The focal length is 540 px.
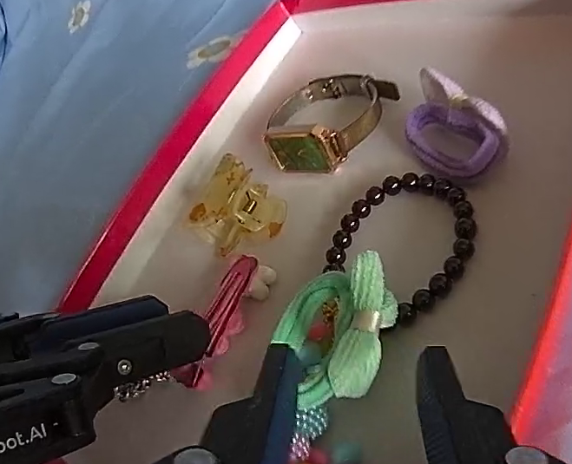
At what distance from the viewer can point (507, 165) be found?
187 mm

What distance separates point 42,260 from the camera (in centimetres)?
31.0

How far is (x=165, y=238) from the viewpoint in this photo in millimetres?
275

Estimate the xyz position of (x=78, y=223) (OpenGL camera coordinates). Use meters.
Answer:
(-0.127, 0.005, -0.309)

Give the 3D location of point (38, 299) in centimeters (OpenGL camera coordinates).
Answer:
(-14.8, -4.0, -29.3)

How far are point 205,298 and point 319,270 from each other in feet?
0.190

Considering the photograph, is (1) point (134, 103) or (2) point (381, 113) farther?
(1) point (134, 103)

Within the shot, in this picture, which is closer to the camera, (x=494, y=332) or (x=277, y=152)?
(x=494, y=332)

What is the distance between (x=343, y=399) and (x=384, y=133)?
0.121 meters

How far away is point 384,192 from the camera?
21.1 cm

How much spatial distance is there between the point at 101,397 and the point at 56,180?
0.812 ft

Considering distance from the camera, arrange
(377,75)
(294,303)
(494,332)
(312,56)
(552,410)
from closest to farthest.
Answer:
(552,410) → (494,332) → (294,303) → (377,75) → (312,56)

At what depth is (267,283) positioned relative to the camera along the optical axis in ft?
0.716

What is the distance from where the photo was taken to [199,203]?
0.774 ft

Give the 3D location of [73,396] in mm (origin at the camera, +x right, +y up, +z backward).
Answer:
(-55, -42, -125)

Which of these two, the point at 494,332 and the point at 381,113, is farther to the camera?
the point at 381,113

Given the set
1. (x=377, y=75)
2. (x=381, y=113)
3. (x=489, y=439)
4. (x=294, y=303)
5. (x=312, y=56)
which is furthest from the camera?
(x=312, y=56)

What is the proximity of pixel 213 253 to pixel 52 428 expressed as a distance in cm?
13.7

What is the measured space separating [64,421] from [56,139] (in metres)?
0.358

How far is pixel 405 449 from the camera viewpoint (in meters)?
0.147

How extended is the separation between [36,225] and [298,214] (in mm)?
202

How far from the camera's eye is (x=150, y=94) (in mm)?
359

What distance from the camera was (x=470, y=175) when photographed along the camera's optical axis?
18.4 centimetres
